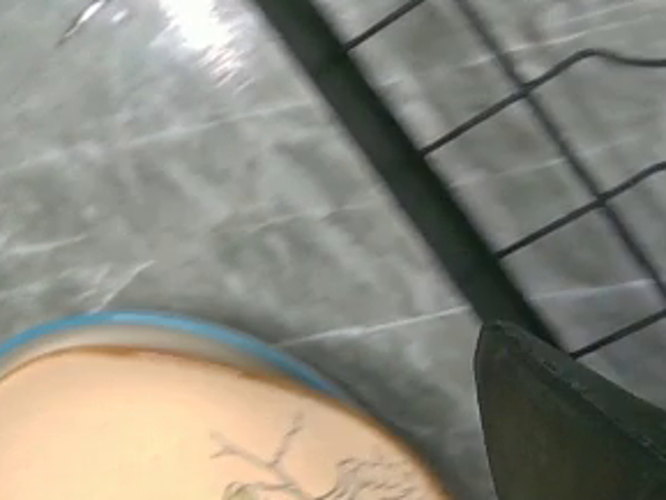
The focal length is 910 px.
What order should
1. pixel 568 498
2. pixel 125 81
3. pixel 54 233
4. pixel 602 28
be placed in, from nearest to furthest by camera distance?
pixel 568 498, pixel 602 28, pixel 125 81, pixel 54 233

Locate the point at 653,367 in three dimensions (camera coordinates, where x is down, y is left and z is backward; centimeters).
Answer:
(3.5, -9.4, -27.9)

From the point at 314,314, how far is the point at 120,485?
0.090 meters

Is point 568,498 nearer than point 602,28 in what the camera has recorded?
Yes

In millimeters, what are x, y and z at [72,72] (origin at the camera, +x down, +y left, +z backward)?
(-59, 87, -294)

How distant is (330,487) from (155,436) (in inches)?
2.36

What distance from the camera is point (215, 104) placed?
28.6 cm

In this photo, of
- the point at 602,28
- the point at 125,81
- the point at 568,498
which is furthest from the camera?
the point at 125,81

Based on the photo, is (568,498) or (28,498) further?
(28,498)

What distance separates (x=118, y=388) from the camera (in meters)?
0.287

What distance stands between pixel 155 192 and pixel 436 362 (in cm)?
10.7

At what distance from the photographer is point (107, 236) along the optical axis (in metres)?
0.307

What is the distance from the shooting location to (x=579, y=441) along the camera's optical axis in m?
0.106

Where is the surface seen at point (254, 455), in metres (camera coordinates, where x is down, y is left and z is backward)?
(0.066, 0.026, -0.292)

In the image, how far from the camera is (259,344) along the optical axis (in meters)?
0.287

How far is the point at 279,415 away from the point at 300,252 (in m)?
0.052

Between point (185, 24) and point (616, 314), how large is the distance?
15.8 cm

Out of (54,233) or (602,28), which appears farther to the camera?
(54,233)

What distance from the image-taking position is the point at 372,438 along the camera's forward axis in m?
0.267

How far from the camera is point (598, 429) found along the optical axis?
0.329ft

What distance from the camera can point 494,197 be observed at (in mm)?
276

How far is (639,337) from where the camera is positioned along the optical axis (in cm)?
27.8

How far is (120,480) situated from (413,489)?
10.3 centimetres
